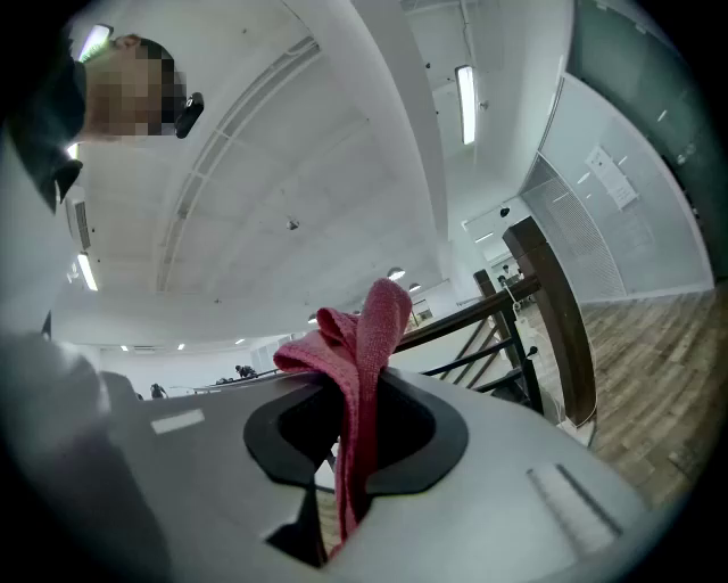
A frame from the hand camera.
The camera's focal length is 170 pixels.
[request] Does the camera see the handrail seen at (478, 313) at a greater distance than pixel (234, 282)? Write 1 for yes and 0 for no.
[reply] 0
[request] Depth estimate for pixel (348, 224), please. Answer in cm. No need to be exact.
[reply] ~351 centimetres
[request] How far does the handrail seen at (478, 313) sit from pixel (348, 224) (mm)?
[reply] ~3297 millimetres
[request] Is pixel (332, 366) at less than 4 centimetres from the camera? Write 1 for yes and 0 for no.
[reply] 0
